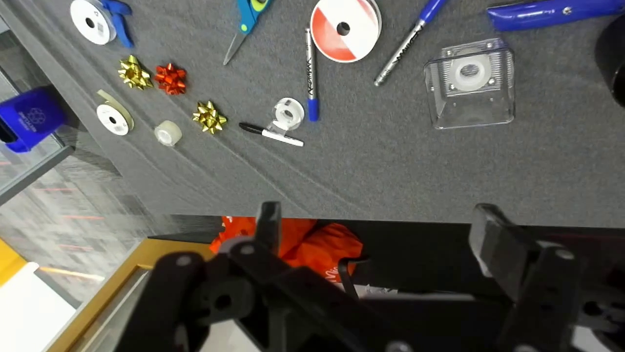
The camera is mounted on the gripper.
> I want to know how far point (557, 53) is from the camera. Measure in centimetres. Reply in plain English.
From the viewpoint of this photo, point (557, 53) is 47.3 cm away.
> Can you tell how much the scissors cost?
No, the photo can't show that.
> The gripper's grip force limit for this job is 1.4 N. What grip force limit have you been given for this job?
The grip force limit for this job is 1.4 N.
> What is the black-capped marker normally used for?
It is normally used for writing or drawing.
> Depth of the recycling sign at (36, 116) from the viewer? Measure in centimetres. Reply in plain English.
From the viewpoint of this photo, the recycling sign at (36, 116) is 203.9 cm away.
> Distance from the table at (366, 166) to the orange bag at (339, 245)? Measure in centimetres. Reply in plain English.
The distance of the orange bag at (339, 245) from the table at (366, 166) is about 103.5 cm.
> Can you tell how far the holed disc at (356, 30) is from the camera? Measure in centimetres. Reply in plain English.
From the lens, the holed disc at (356, 30) is about 51.5 cm away.
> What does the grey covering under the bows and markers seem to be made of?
Some kind of fabric
